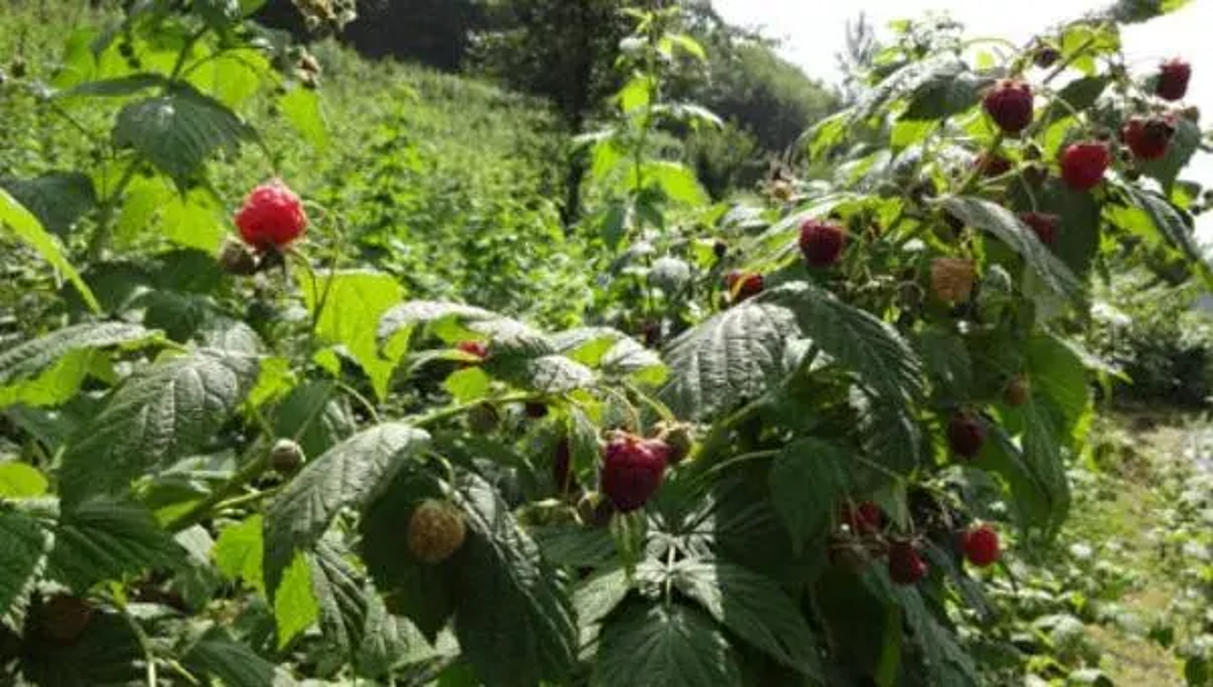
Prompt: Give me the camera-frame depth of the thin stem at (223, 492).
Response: 55.0 cm

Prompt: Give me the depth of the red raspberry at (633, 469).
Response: 53.4 cm

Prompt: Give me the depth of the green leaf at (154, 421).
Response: 49.4 cm

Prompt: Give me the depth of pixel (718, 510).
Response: 66.7 cm

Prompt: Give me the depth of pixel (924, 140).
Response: 71.1 cm

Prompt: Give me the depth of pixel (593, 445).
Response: 53.8 cm

